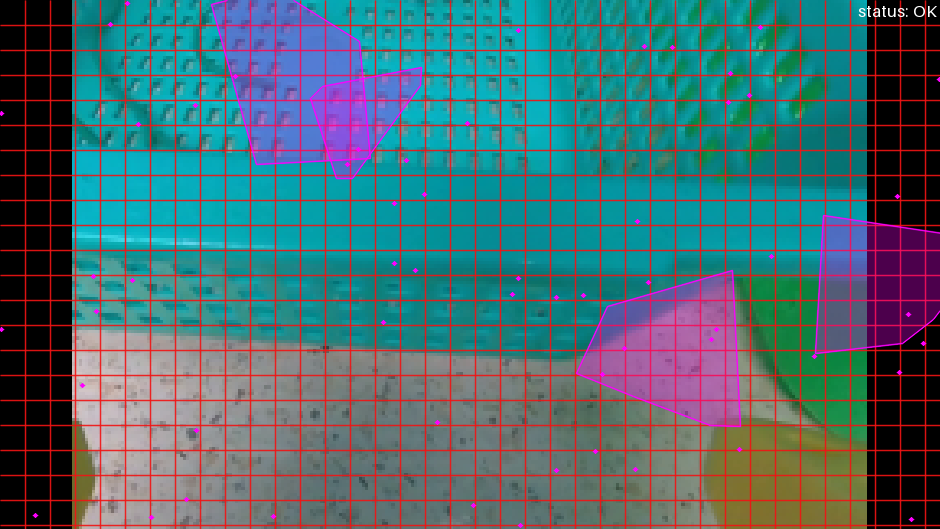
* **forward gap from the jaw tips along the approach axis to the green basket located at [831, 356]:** 5.7 centimeters
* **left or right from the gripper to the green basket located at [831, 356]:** right
